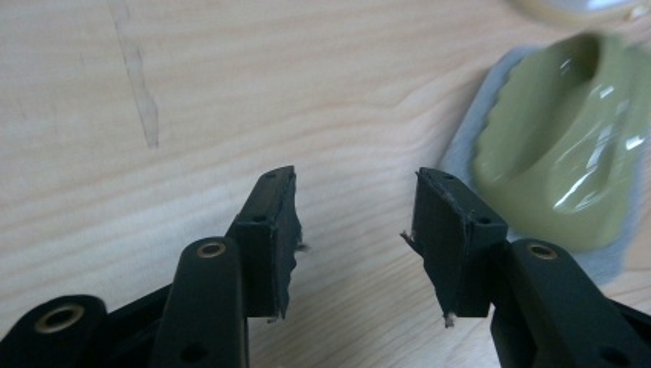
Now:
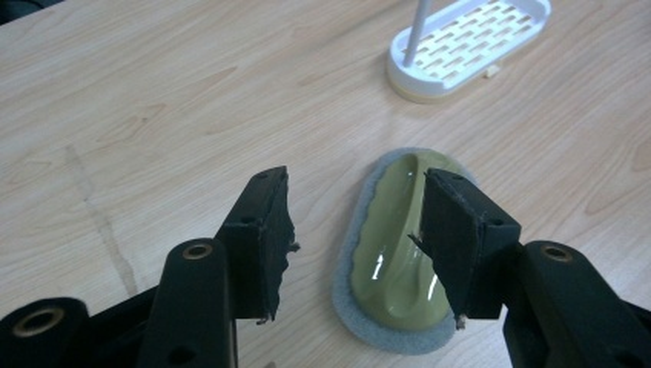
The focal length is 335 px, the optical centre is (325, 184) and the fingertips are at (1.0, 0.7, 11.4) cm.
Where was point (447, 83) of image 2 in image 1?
[593, 0]
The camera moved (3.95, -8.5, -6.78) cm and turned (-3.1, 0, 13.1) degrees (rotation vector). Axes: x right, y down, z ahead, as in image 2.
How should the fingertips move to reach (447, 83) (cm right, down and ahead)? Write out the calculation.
Same point in image 1: (593, 0)
Lens distortion: small
Corrected for the turn = (593, 0) rotated by (3.1, 0, -13.1) degrees = (550, -83)
Disparity in y = -83 - 83 = -166 px
Pixels from centre = -83 - 184 = -267 px
Depth = (focal length * move down - pixels from centre * move ahead) / disparity = (335 * (-8.5) - (-267) * (-6.78)) / (-166) = (-2847.5 - 1810.26) / (-166) = -4657.76 / (-166) = 28.1 cm
Right of the camera = (x - centre x) * depth / focal length = (447 - 325) * 28.1 / 335 = 10.2 cm
Down from the camera = (y - centre y) * depth / focal length = (83 - 184) * 28.1 / 335 = -8.5 cm
Offset = (right, down, depth) - fingertips = (10.2, -8.5, 28.1) - (1.0, 0.7, 11.4) = (9.2, -9.2, 16.7) cm
Between the fingers? no
